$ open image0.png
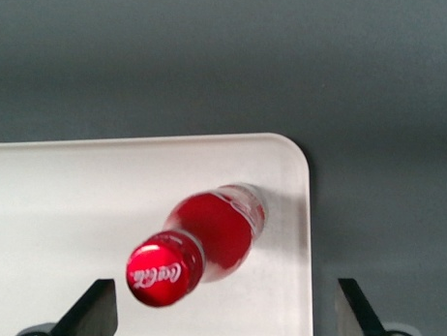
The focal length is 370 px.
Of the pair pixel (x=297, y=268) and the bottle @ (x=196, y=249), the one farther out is pixel (x=297, y=268).
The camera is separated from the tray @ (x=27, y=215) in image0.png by 36 cm.
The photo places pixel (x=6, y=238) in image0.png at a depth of 36 cm.
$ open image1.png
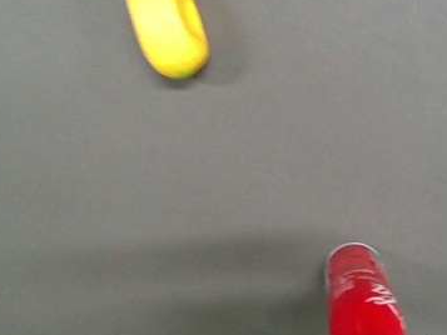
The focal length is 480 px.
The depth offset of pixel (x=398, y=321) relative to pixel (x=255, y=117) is -12 cm.
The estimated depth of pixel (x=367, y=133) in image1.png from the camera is 39 cm.
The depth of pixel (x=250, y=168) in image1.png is 41 cm.
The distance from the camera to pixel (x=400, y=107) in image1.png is 39 cm.
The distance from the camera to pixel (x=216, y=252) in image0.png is 20 cm.
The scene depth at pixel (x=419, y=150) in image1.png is 39 cm.
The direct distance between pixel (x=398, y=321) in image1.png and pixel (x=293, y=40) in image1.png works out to 23 cm.
